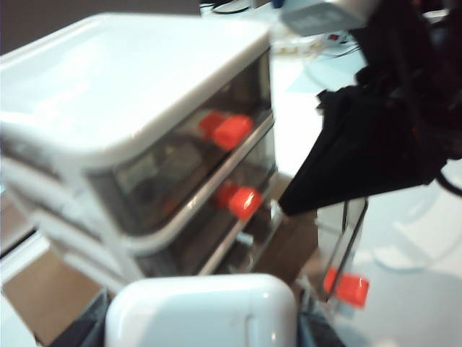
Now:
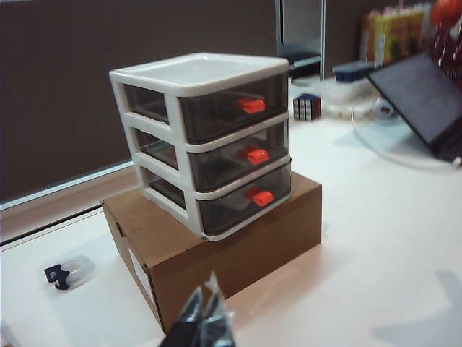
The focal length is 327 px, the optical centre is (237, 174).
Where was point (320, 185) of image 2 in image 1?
hidden
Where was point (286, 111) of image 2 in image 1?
[270, 109]
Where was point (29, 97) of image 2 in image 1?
out of view
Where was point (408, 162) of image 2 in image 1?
hidden
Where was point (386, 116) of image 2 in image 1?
[334, 44]
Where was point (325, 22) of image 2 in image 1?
out of view
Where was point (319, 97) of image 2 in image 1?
hidden
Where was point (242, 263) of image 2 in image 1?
hidden
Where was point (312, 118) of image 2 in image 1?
hidden
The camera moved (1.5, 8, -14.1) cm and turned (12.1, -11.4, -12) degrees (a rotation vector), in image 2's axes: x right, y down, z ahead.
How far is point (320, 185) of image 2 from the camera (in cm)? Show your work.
Same point in image 1: hidden, so can't triangulate
Depth ≈ 41.3 cm
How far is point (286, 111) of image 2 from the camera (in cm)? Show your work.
Same point in image 1: (270, 109)
Lens distortion: small
With the camera's turn undone = (270, 109) rotated by (-12.1, 11.4, 12) degrees = (343, 193)
Disparity in y = 193 − 111 = 82 px
Pixels from centre = 193 − 174 = 19 px
Depth = (focal length × move down − pixels from centre × move ahead) ÷ disparity = (327 × 8 − 19 × (-14.1)) ÷ 82 = (2616 − (-267.9)) ÷ 82 = 2883.9 ÷ 82 = 35.2 cm
